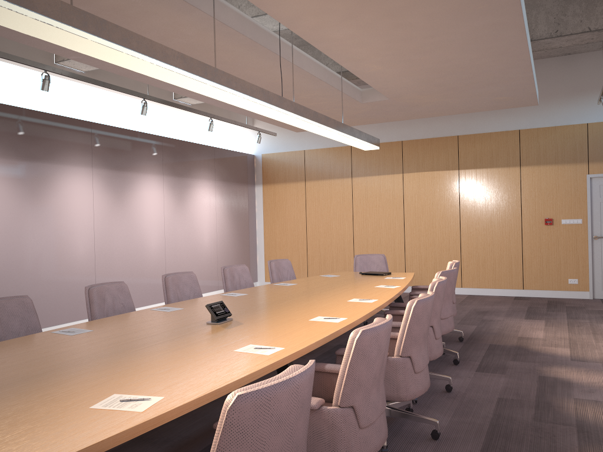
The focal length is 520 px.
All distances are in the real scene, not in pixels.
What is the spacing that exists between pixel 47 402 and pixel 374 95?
605 centimetres

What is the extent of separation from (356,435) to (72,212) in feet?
20.6

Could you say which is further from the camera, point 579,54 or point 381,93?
point 579,54

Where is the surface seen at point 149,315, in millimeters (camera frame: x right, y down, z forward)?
(-1197, 702, 4108)

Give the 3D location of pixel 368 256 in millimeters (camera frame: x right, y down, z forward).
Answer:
(997, 452, 7790)

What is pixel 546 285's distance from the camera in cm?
934

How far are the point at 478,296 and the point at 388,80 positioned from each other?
16.8 feet

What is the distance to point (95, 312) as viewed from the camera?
4415mm

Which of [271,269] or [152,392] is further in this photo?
[271,269]

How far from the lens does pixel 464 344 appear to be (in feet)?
19.7

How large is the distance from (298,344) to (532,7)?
19.9 ft

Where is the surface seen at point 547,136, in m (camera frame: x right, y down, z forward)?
(4.37, -1.59, 9.29)

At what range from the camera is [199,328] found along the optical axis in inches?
139

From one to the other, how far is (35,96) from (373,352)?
22.3ft

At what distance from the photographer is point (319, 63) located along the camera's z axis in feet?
19.7

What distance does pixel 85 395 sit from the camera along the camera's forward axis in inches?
85.1

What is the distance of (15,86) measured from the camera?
7055 millimetres

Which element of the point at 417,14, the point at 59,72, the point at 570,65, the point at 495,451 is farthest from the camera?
the point at 570,65

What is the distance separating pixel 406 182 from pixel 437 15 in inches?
249

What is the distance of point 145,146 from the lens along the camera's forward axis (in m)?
8.79

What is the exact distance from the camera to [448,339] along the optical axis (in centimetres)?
628

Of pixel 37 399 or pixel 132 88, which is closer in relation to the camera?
pixel 37 399

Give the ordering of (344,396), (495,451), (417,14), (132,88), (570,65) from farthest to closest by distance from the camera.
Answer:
(570,65) → (132,88) → (417,14) → (495,451) → (344,396)
